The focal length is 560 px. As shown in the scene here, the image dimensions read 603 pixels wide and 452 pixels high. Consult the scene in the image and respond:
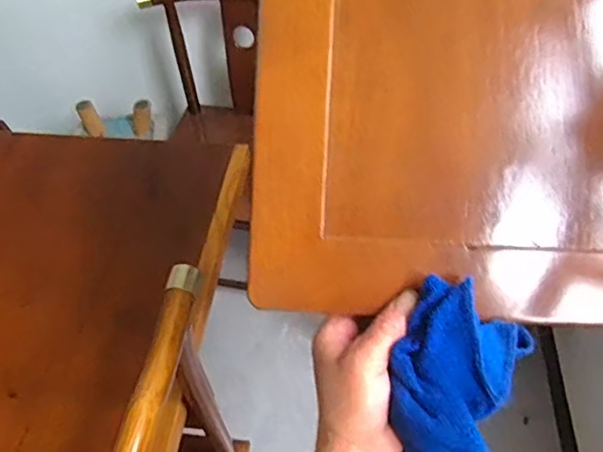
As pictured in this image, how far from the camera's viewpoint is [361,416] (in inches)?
13.59

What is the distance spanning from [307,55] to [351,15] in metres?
0.04

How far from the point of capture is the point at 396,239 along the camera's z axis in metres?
0.38

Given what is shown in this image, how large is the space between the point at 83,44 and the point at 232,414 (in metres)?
1.25

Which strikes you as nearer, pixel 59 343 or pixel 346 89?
pixel 346 89

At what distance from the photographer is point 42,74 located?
1828 millimetres

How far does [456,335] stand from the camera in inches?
13.27

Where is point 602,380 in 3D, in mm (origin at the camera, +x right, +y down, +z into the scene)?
(507, 261, 938)

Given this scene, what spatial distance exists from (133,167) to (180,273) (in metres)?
0.45

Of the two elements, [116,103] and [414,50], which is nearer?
[414,50]

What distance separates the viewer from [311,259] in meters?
0.38

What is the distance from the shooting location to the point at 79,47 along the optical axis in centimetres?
180.2

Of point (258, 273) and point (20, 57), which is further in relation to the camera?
point (20, 57)

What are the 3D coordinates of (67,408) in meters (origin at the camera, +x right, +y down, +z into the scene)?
(-0.314, 0.245, 0.742)

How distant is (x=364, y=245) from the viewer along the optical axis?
381 mm

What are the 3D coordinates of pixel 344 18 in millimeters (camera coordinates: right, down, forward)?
(30, -142, 388)

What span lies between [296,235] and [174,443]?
18.20 inches

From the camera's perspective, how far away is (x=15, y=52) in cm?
176.7

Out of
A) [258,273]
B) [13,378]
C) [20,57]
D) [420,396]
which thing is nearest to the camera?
[420,396]

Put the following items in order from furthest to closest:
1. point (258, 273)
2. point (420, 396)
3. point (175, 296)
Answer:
point (175, 296) → point (258, 273) → point (420, 396)

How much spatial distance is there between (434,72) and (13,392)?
0.69 meters

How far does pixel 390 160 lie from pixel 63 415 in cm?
59.4

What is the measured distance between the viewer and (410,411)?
13.45 inches
